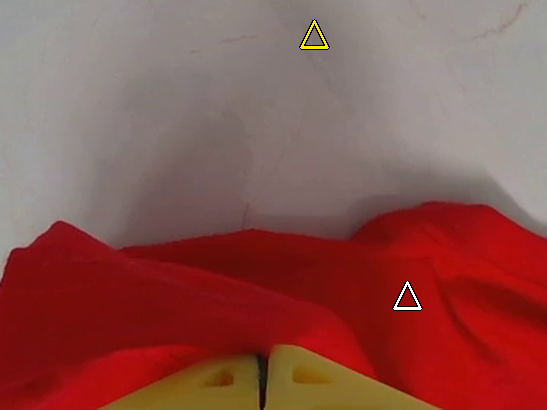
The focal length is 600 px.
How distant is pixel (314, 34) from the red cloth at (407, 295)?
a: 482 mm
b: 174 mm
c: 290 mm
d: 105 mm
d
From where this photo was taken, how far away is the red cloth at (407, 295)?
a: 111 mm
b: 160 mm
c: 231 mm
c
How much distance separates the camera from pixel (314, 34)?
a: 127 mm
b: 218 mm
b
